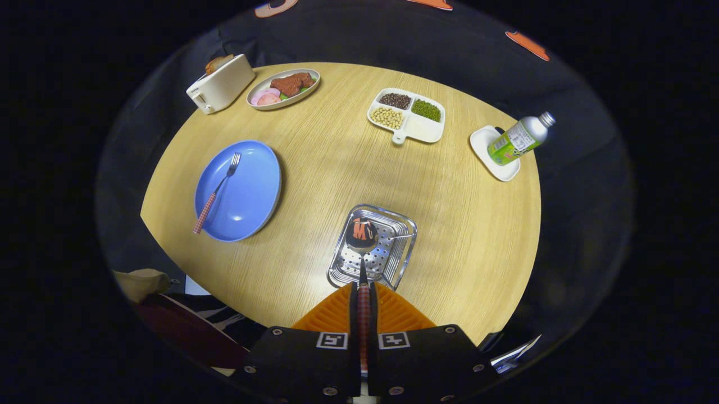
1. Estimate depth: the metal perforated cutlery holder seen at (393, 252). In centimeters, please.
26.4
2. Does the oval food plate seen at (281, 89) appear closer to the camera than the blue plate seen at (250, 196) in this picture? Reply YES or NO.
NO.
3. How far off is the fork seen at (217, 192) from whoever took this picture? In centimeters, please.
27.3
